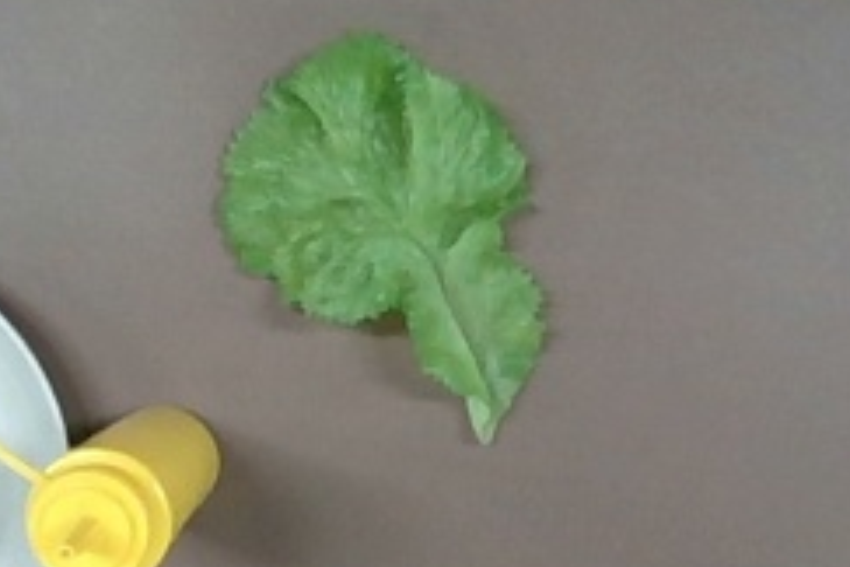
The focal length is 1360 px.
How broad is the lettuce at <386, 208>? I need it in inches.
5.8 in or so.

